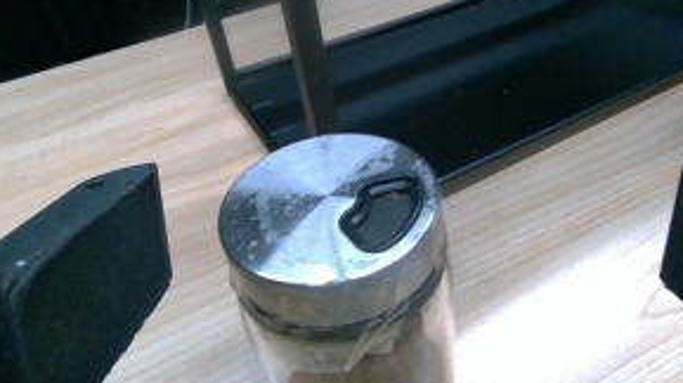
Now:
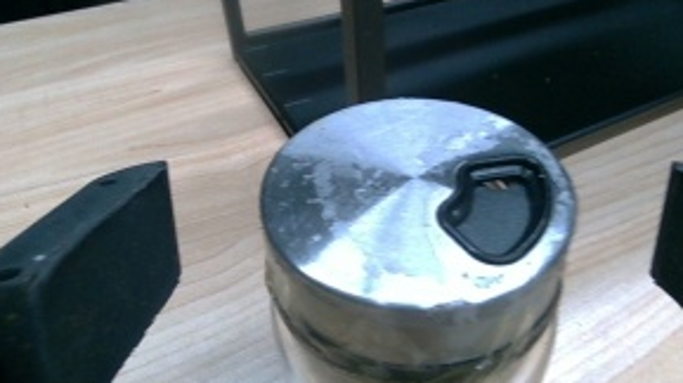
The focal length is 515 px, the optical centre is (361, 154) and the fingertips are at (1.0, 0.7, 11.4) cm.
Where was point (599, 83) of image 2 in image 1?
[552, 91]
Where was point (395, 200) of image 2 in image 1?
[311, 213]
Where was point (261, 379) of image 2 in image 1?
[255, 368]
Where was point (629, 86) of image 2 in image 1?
[579, 91]
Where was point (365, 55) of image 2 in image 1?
[316, 95]
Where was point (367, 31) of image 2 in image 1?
[314, 76]
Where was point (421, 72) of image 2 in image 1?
[393, 92]
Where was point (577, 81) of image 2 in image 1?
[533, 91]
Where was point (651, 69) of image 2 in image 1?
[600, 74]
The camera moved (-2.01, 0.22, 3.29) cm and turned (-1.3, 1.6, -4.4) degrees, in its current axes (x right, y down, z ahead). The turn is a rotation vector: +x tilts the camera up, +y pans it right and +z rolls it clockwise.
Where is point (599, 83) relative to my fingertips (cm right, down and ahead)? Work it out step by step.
In image 1: (552, 91)
Lens distortion: small
Without the rotation = (552, 91) rotated by (1.3, -1.6, 4.4) degrees = (541, 94)
Parallax in x = 541 - 599 = -58 px
Pixels from centre = 541 - 361 = 180 px
Depth = (focal length · move right - pixels from centre · move ahead) / parallax = (515 · (-2.01) - 180 · 3.29) / (-58) = (-1035.15 - 592.2) / (-58) = -1627.35 / (-58) = 28.1 cm
Right of the camera = (x - centre x) · depth / focal length = (599 - 361) · 28.1 / 515 = 13.0 cm
Down from the camera = (y - centre y) · depth / focal length = (83 - 154) · 28.1 / 515 = -3.9 cm
Offset = (right, down, depth) - fingertips = (13.0, -3.9, 28.1) - (1.0, 0.7, 11.4) = (12.0, -4.6, 16.7) cm
Would the fingertips close on that exact spot? no
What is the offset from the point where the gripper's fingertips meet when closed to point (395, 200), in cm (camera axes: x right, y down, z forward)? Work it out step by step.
In image 1: (311, 213)
Lens distortion: small
Without the rotation = (311, 213) rotated by (1.3, -1.6, 4.4) degrees = (293, 197)
Parallax in x = 293 - 395 = -102 px
Pixels from centre = 293 - 361 = -68 px
Depth = (focal length · move right - pixels from centre · move ahead) / parallax = (515 · (-2.01) - (-68) · 3.29) / (-102) = (-1035.15 - (-223.72)) / (-102) = -811.43 / (-102) = 8.0 cm
Right of the camera = (x - centre x) · depth / focal length = (395 - 361) · 8.0 / 515 = 0.5 cm
Down from the camera = (y - centre y) · depth / focal length = (200 - 154) · 8.0 / 515 = 0.7 cm
Offset = (right, down, depth) - fingertips = (0.5, 0.7, 8.0) - (1.0, 0.7, 11.4) = (-0.5, 0.0, -3.4) cm
Would the fingertips close on that exact spot? maybe
